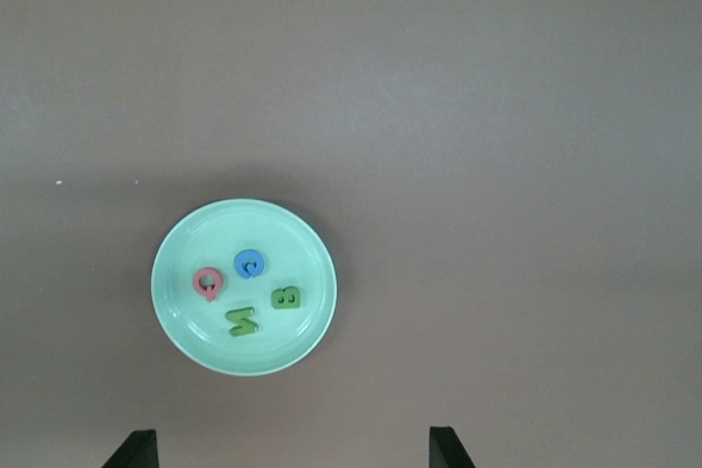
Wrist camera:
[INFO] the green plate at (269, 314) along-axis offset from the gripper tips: 356 mm
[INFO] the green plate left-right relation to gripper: Left
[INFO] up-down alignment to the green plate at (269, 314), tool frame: 34 mm down
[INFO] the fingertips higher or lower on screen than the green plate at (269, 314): Lower
